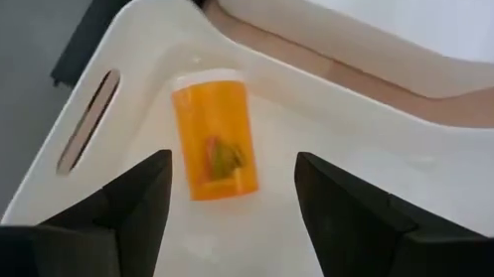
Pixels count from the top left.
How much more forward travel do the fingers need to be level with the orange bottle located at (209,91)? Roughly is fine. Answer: Approx. 6 cm
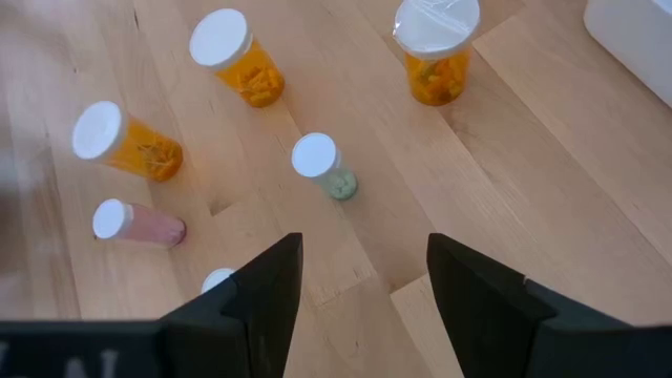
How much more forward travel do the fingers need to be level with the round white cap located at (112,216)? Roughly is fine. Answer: Approx. 10 cm
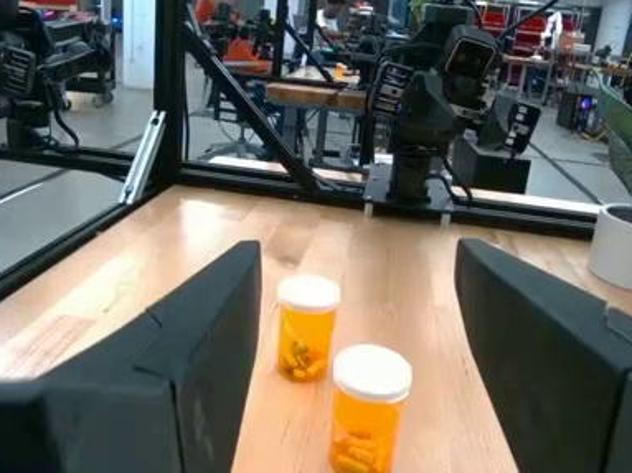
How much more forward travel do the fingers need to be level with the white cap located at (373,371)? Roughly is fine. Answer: Approx. 15 cm
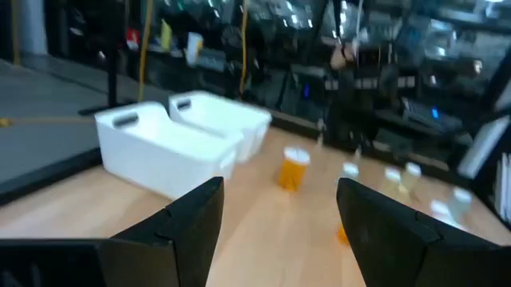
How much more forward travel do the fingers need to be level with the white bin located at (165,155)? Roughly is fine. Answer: Approx. 22 cm
